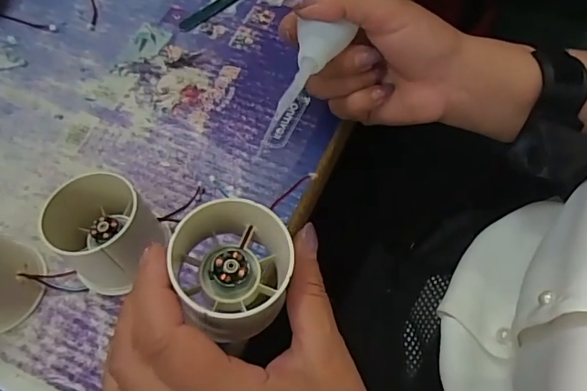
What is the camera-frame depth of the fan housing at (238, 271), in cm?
20.8
